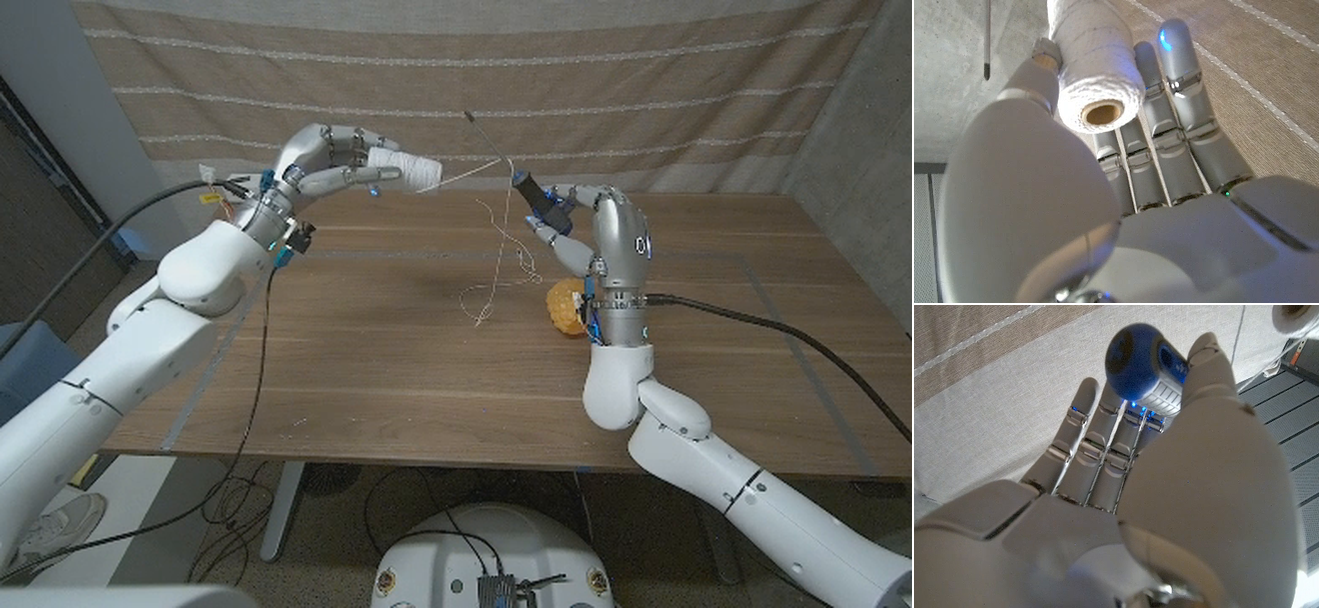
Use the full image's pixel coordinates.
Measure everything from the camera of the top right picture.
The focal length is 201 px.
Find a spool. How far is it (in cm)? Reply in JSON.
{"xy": [1094, 76], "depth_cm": 10.0}
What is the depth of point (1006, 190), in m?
0.051
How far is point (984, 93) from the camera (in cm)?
105.0
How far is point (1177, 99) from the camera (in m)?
0.108
